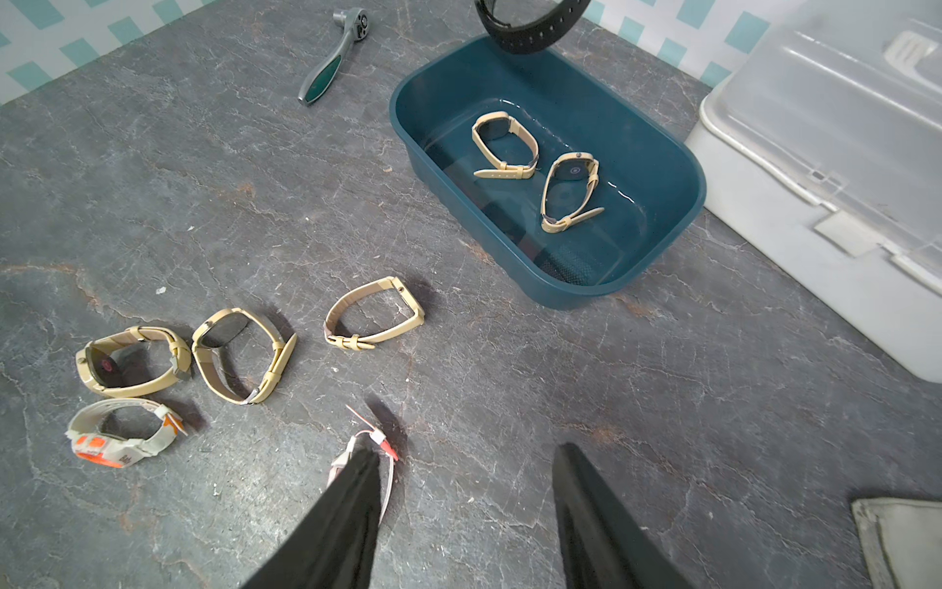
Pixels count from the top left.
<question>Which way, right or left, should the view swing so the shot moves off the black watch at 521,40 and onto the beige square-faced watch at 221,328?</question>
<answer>left</answer>
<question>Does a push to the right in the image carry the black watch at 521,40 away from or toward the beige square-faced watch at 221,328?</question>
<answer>away from</answer>
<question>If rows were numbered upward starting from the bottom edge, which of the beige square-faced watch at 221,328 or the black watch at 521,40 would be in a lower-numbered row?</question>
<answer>the beige square-faced watch</answer>
